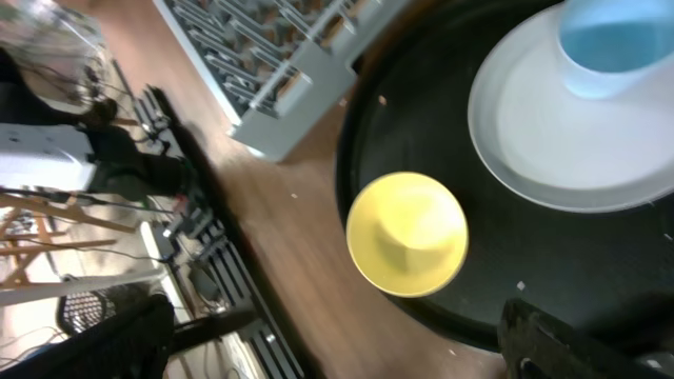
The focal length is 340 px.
If the blue cup is the target, is a rightward correction in the camera view the wrong move?
Answer: no
Which border of the image, left or right, is nearer to the blue cup?
Answer: right
